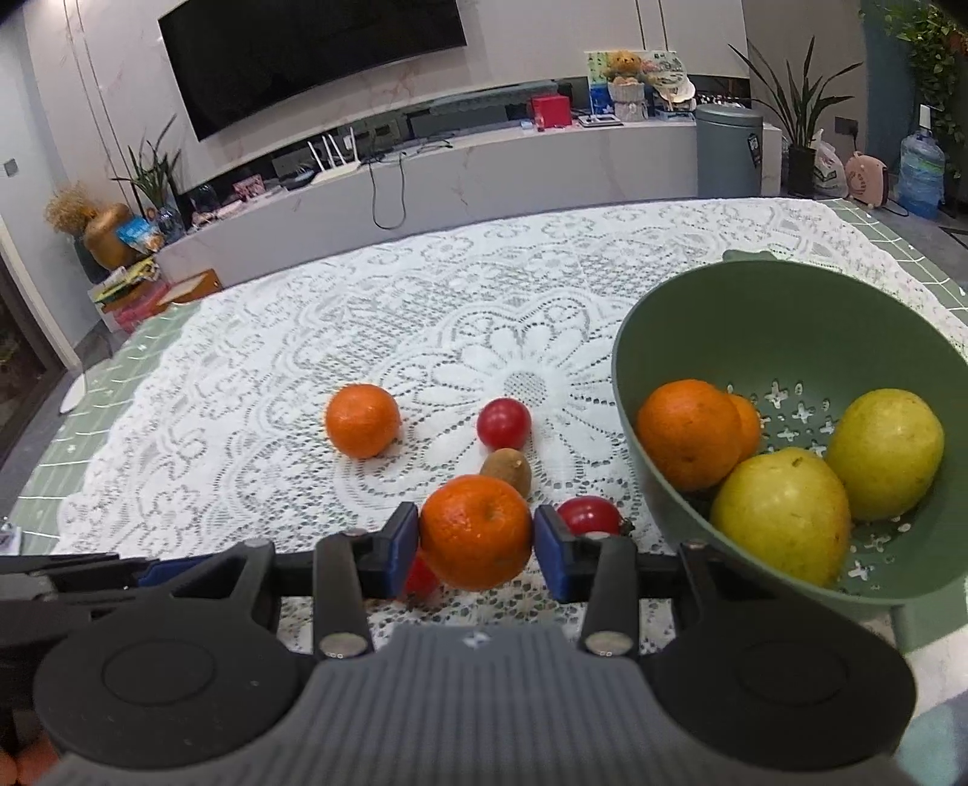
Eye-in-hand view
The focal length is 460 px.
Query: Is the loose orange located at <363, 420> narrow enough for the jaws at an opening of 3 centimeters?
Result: nope
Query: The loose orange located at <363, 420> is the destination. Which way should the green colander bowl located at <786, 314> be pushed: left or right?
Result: left
